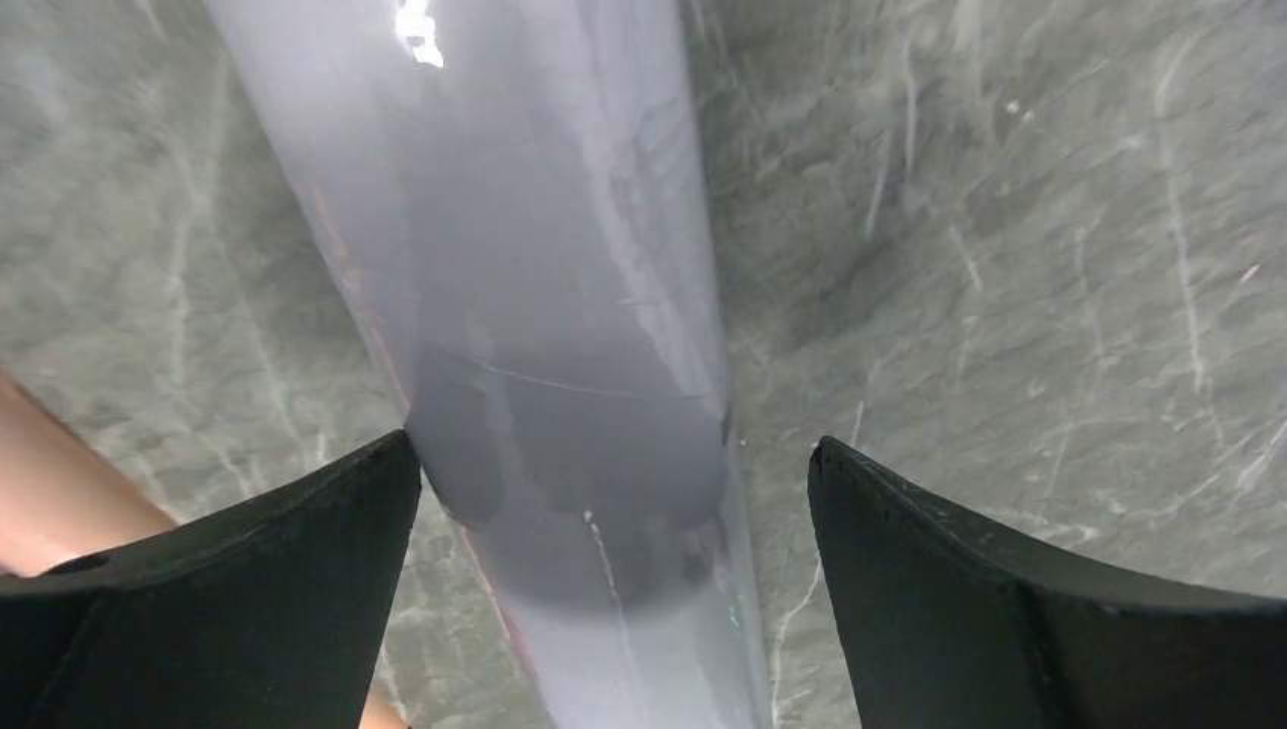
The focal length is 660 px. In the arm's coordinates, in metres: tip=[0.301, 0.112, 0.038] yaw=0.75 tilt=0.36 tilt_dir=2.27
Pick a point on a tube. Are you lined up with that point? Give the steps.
Tube: at (480, 128)
Going straight down, the gripper lands at: (615, 445)
Error right in the image ≈ -0.017 m
Error up in the image ≈ 0.072 m
Image right, in the arm's axes = (cos(yaw), sin(yaw)) = (cos(0.75), sin(0.75)) = (0.732, 0.682)
Image up, in the arm's axes = (-sin(yaw), cos(yaw)) = (-0.682, 0.732)
Move = error right * image right + error up * image up = -0.017 * (0.732, 0.682) + 0.072 * (-0.682, 0.732) = (-0.062, 0.041) m
Goal = tip + move = (0.301, 0.112) + (-0.062, 0.041) = (0.239, 0.153) m
Length of the move = sqrt((-0.062)^2 + 0.041^2) = 0.074 m
Lined up (within 0.02 m)? 0.074 >= 0.02, so no
